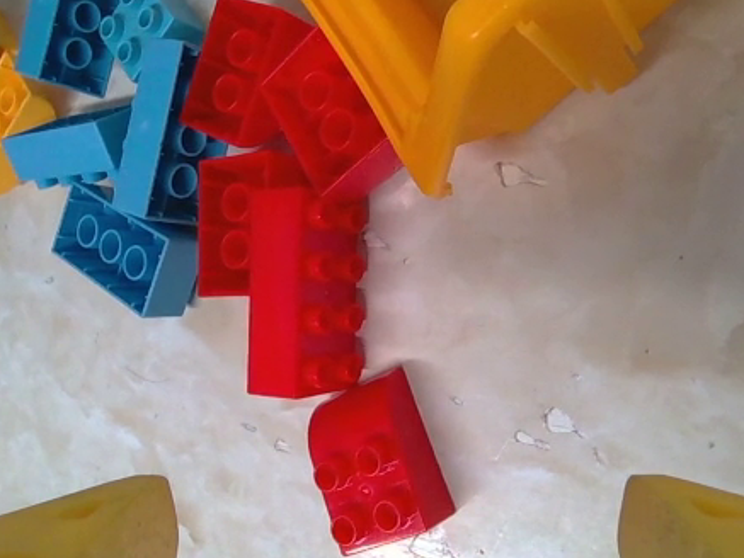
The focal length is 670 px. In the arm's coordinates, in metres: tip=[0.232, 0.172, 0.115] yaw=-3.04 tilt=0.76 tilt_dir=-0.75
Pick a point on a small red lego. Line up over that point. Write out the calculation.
Small red lego: at (327, 119)
Spot straight below the gripper: (598, 413)
Offset right in the image ~ -0.073 m
Offset up in the image ~ 0.088 m
Image right, in the arm's axes = (cos(yaw), sin(yaw)) = (cos(-3.04), sin(-3.04)) = (-0.995, -0.101)
Image up, in the arm's axes = (-sin(yaw), cos(yaw)) = (0.101, -0.995)
Move = offset right * image right + offset up * image up = -0.073 * (-0.995, -0.101) + 0.088 * (0.101, -0.995) = (0.082, -0.080) m
Goal = tip + move = (0.232, 0.172) + (0.082, -0.080) = (0.314, 0.092) m
Length of the move = sqrt(0.082**2 + (-0.080)**2) = 0.115 m
Lined up to begin with (within 0.02 m)? 0.115 >= 0.02, so no
